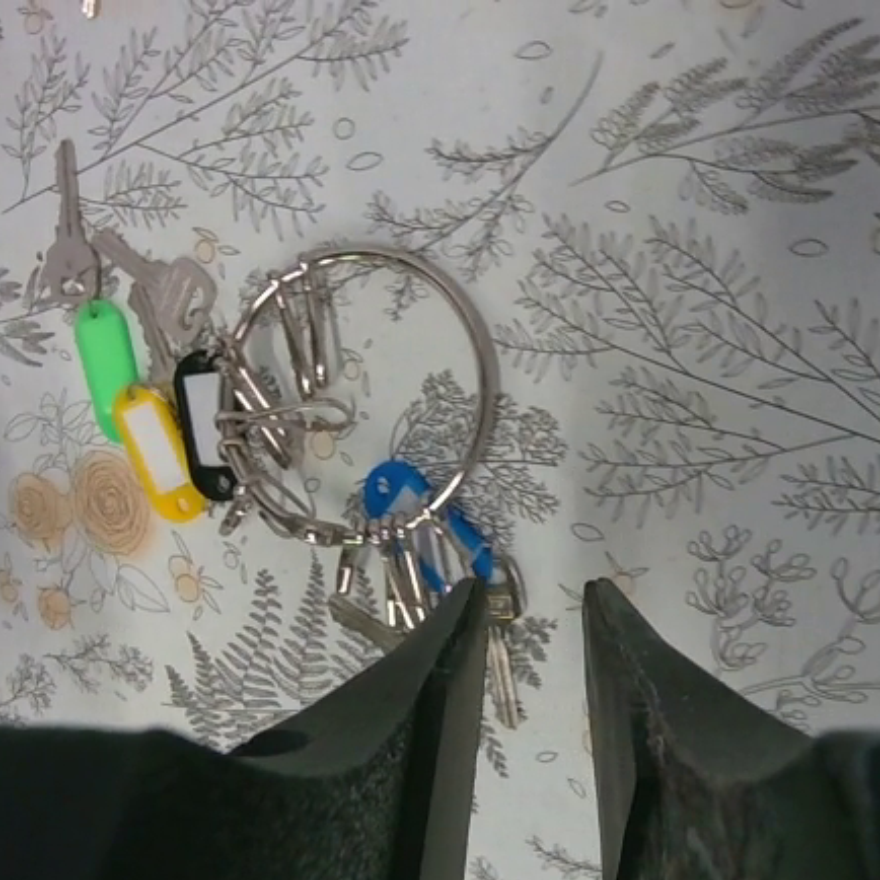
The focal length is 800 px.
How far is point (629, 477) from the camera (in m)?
0.209
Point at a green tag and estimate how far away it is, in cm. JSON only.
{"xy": [108, 355], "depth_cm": 26.7}
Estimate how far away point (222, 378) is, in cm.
25.0
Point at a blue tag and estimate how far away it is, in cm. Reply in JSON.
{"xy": [396, 487], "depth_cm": 23.4}
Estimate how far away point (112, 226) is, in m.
0.261
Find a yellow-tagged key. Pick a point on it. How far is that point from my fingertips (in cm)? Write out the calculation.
Where the fingertips would meet: pixel (536, 595), depth: about 14.9 cm
Yellow-tagged key: pixel (142, 416), depth: about 26.2 cm
Ahead = object depth - fingertip depth = 26.2 - 14.9 = 11.3 cm
Right of the fingertips: about -13.1 cm
Down from the fingertips: about -4.5 cm
Total distance = sqrt(ahead^2 + right^2 + down^2) = sqrt(11.3^2 + (-13.1)^2 + (-4.5)^2) = 17.9 cm
